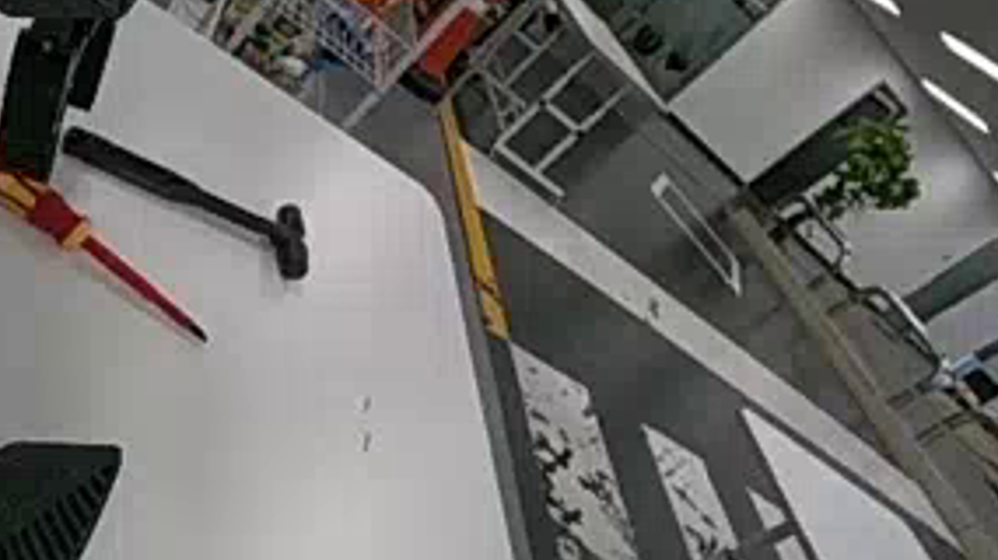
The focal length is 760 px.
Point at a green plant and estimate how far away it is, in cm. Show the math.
Position in the image: (877, 183)
Edges: (858, 125), (870, 208)
Size in pixels = sqrt((870 - 858)^2 + (208 - 125)^2) = 84 px
Actual size ≈ 78.5 cm
Distance = focal length * actual size / size in pixels = 760 * 78.5 / 84 = 710.2 cm
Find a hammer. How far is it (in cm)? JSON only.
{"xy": [89, 148], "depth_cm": 53.5}
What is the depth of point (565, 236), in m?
3.674
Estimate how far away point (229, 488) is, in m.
0.440
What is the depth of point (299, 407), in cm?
52.7
